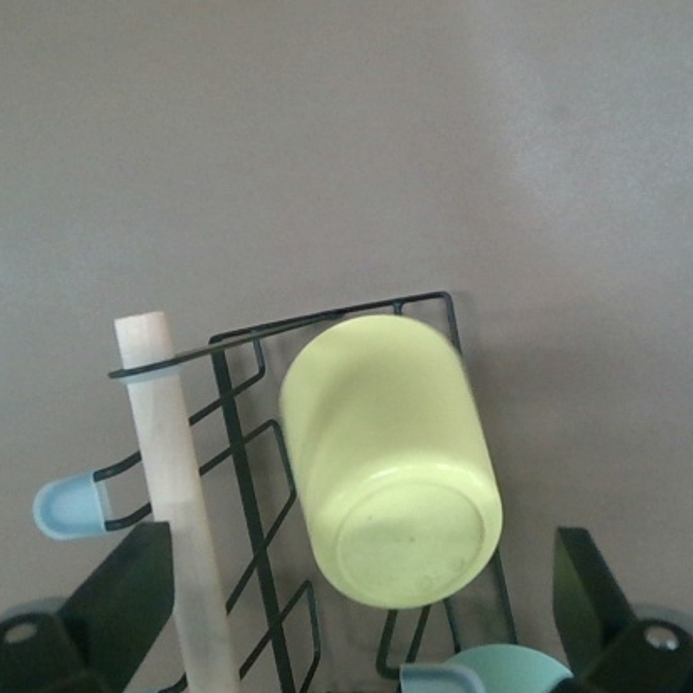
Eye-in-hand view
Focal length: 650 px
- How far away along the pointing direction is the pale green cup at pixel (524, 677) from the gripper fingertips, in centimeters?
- 6.6 cm
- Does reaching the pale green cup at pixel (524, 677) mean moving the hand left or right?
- right
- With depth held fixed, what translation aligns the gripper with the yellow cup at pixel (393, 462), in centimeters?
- right by 0.6 cm, up by 1.5 cm
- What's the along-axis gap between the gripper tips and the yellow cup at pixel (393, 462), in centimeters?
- 1.5 cm
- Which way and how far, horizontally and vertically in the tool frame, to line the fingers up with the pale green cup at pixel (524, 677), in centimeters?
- right by 5.3 cm, down by 8.7 cm
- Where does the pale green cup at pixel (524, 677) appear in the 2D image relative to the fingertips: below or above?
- below
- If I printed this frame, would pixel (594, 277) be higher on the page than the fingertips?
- yes
